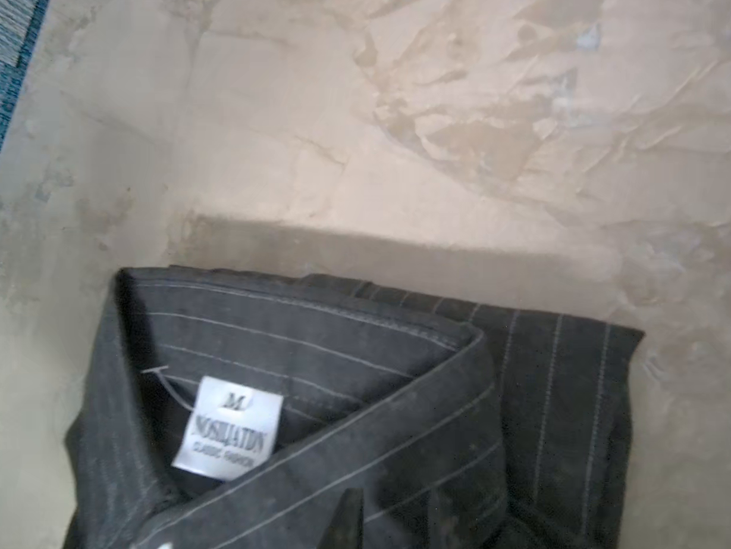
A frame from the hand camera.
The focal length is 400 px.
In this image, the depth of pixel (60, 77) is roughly 357mm.
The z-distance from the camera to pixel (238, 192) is 213mm.
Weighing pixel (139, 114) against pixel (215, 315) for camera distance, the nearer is pixel (215, 315).
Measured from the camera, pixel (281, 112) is 207mm away.
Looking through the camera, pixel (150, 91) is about 276mm away.
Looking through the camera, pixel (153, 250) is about 244mm away.
